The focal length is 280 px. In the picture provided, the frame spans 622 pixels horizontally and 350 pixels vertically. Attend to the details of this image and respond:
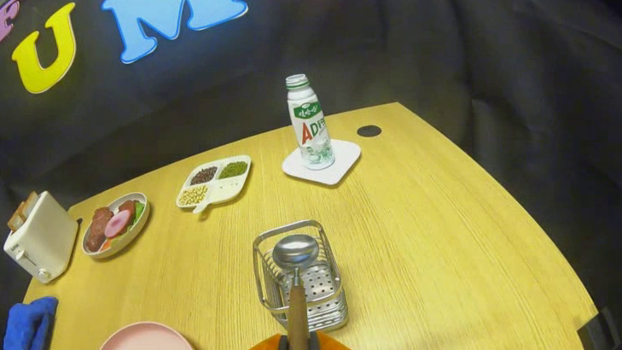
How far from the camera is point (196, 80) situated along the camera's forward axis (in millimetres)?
659

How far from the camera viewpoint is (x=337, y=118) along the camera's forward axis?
74.8cm

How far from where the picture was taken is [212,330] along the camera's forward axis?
10.87 inches

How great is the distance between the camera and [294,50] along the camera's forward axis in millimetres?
655

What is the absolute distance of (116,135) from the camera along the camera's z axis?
2.270 feet

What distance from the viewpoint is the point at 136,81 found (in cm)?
62.2

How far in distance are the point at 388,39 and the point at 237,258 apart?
0.70 m

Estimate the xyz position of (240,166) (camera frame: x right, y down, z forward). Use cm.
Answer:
(-15.2, -2.3, 59.6)

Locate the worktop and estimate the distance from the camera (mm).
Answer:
(448, 249), 291 mm

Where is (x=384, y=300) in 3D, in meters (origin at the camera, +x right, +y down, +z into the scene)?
(0.080, 0.148, 0.261)

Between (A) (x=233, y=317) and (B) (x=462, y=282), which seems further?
(A) (x=233, y=317)

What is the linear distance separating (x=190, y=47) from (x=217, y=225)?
529mm

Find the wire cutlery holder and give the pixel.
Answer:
[309,275]

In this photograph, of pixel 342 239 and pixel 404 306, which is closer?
pixel 404 306

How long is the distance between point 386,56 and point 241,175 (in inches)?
20.41

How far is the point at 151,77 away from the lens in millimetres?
626

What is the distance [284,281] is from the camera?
0.27 m

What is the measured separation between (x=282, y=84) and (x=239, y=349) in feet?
2.22

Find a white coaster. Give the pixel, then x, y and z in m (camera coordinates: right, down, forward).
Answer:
[337,169], at (0.047, -0.012, 0.501)

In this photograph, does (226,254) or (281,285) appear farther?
(226,254)
